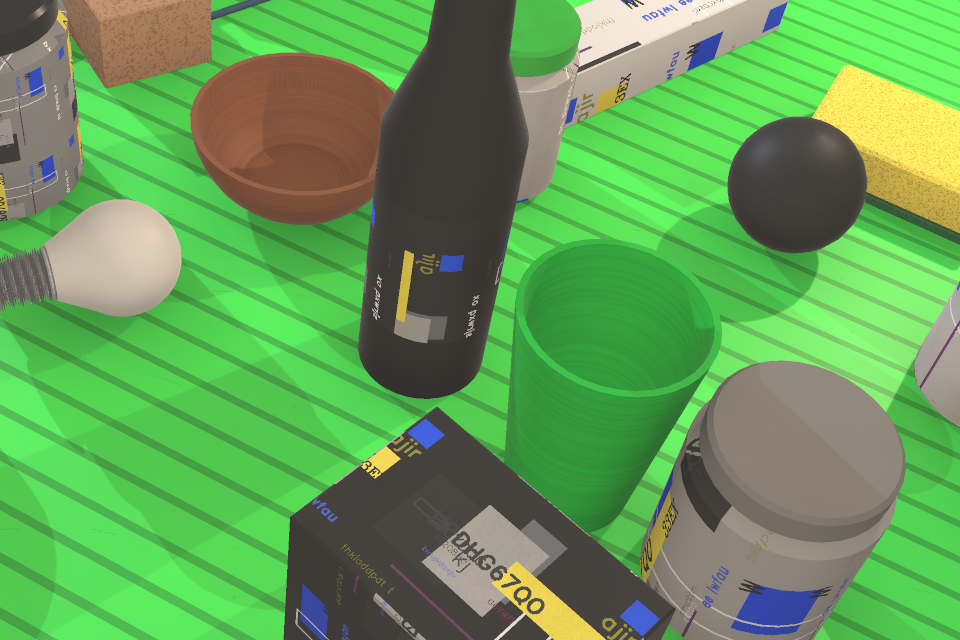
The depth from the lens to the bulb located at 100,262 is 59.6 cm.
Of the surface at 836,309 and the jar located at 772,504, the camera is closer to the jar located at 772,504.
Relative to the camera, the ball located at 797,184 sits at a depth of 67.3 cm.
